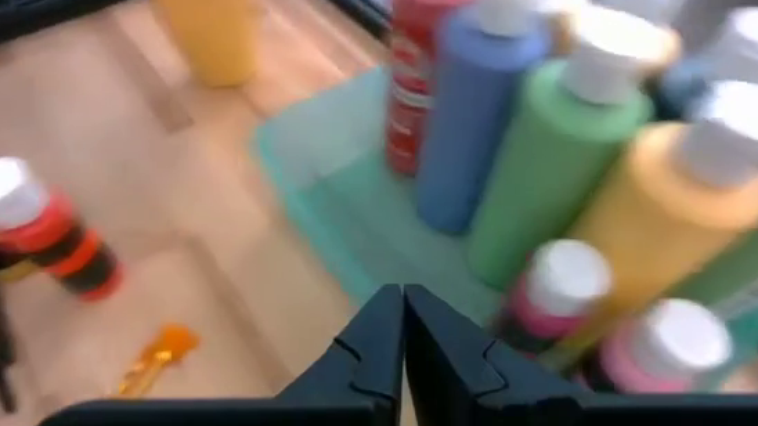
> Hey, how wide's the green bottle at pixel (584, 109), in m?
0.042
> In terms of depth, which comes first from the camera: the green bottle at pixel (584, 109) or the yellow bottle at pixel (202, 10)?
green bottle
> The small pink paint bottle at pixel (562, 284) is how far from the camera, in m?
0.174
